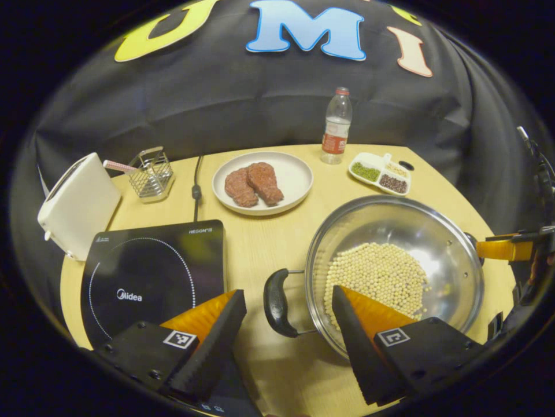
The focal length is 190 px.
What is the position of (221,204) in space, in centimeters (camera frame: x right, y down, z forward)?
(-11.6, -1.0, 36.7)

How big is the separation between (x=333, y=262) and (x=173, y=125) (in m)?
0.541

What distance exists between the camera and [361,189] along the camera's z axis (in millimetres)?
398

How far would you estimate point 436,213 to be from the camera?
0.742 feet

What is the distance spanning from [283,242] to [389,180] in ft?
1.067

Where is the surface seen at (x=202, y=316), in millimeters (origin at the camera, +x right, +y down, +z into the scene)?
(-52, 82, 98)

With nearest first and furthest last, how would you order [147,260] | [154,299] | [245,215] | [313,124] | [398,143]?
[154,299] → [147,260] → [245,215] → [313,124] → [398,143]

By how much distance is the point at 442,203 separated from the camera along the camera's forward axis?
0.353 meters

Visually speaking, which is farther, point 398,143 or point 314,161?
point 398,143

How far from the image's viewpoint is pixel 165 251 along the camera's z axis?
220mm

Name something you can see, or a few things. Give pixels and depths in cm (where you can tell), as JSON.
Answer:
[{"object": "steel pot", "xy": [439, 243], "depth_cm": 22.7}, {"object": "wire basket", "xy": [149, 173]}, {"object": "black induction cooktop", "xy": [152, 275], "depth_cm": 19.0}, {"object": "white toaster", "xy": [77, 202]}, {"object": "water bottle", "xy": [335, 125]}]

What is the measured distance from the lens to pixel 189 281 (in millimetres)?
192

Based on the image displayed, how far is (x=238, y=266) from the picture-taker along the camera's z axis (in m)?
0.267

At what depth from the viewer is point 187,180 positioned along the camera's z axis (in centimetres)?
42.6

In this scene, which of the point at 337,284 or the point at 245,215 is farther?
the point at 245,215

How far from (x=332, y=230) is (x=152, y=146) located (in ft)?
1.829

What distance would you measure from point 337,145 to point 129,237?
504 mm

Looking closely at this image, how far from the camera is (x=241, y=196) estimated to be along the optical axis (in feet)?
1.171
